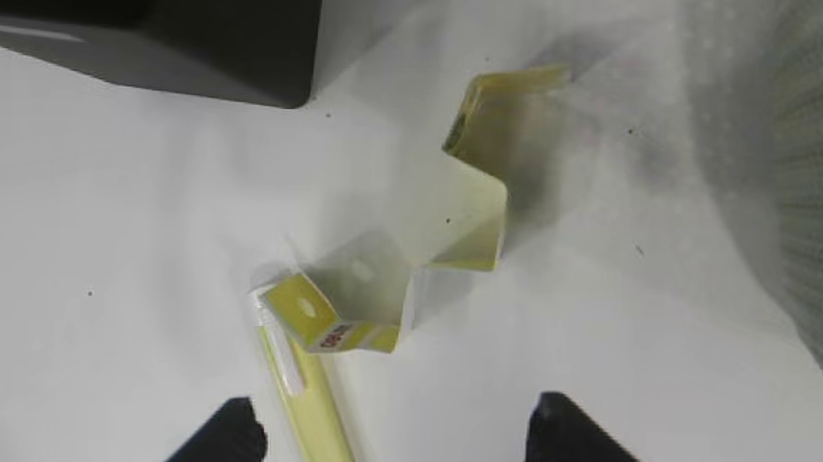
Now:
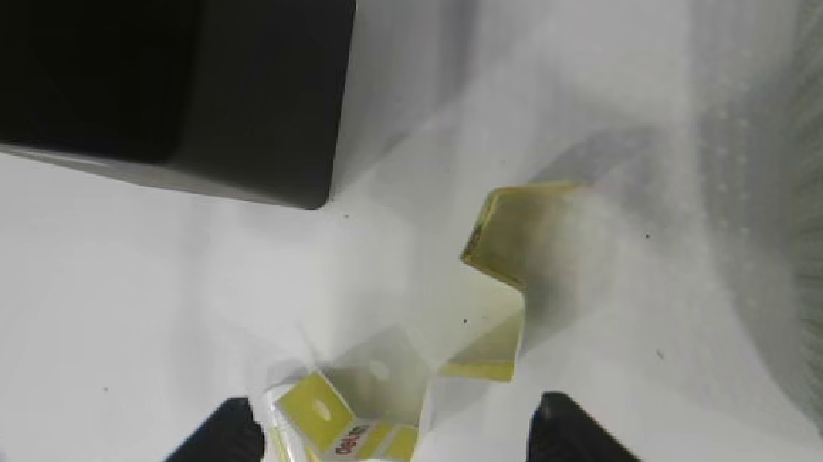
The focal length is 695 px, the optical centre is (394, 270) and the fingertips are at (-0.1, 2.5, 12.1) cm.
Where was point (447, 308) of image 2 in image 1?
[429, 205]
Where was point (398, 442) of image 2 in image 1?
[380, 336]
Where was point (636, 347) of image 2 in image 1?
[617, 244]
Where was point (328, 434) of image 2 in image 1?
[313, 330]
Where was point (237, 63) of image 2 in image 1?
out of view
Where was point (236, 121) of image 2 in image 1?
out of view
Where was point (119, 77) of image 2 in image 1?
out of view
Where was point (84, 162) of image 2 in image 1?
[46, 35]
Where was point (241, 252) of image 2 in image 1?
[223, 155]
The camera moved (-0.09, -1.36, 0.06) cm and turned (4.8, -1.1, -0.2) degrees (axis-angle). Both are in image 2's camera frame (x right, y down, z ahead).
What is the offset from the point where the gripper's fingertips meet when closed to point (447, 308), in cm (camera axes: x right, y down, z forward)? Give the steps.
Same point in image 1: (429, 205)
Lens distortion: small
With the camera's turn undone = (429, 205) rotated by (-4.8, 1.1, 0.2) degrees = (442, 264)
Disparity in y = 264 − 308 = -44 px
Pixels from centre = 264 − 270 = -6 px
Depth = (focal length × move down − pixels from centre × move ahead) ÷ disparity = (695 × (-1.36) − (-6) × 0.06) ÷ (-44) = (-945.2 − (-0.36)) ÷ (-44) = -944.84 ÷ (-44) = 21.5 cm
Right of the camera = (x − centre x) × depth ÷ focal length = (447 − 394) × 21.5 ÷ 695 = 1.6 cm
Down from the camera = (y − centre y) × depth ÷ focal length = (308 − 270) × 21.5 ÷ 695 = 1.2 cm
From the fingertips = (right, down, depth) − fingertips = (1.6, 1.2, 21.5) − (-0.1, 2.5, 12.1) = (1.7, -1.3, 9.4) cm
Between the fingers? no
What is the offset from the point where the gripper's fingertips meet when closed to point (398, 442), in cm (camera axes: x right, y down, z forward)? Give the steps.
Same point in image 1: (380, 336)
Lens distortion: small
With the camera's turn undone = (380, 336) rotated by (-4.8, 1.1, 0.2) degrees = (393, 395)
Disparity in y = 395 − 442 = -47 px
Pixels from centre = 395 − 270 = 125 px
Depth = (focal length × move down − pixels from centre × move ahead) ÷ disparity = (695 × (-1.36) − 125 × 0.06) ÷ (-47) = (-945.2 − 7.5) ÷ (-47) = -952.7 ÷ (-47) = 20.3 cm
Right of the camera = (x − centre x) × depth ÷ focal length = (398 − 394) × 20.3 ÷ 695 = 0.1 cm
Down from the camera = (y − centre y) × depth ÷ focal length = (442 − 270) × 20.3 ÷ 695 = 5.0 cm
From the fingertips = (right, down, depth) − fingertips = (0.1, 5.0, 20.3) − (-0.1, 2.5, 12.1) = (0.2, 2.5, 8.2) cm
Between the fingers? no
